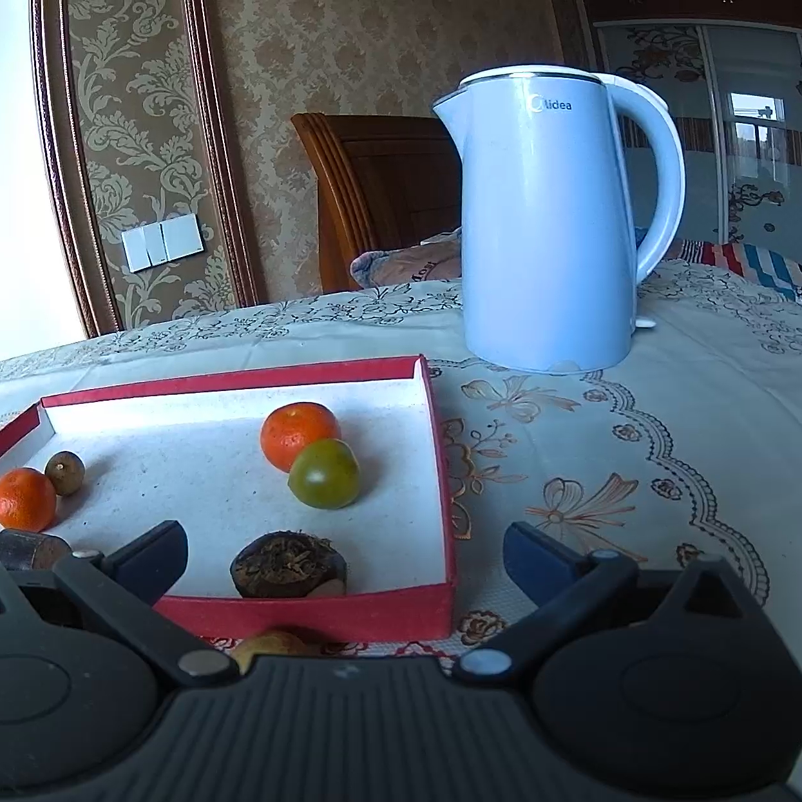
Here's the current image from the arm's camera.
depth to the green fruit @ column 324, row 474 (cm) = 22.3
the green fruit @ column 324, row 474 measured width (cm) = 3.4
the small brown fruit @ column 65, row 472-the red tray closer to camera = red tray
sensor-to-light blue kettle distance (cm) = 30.4
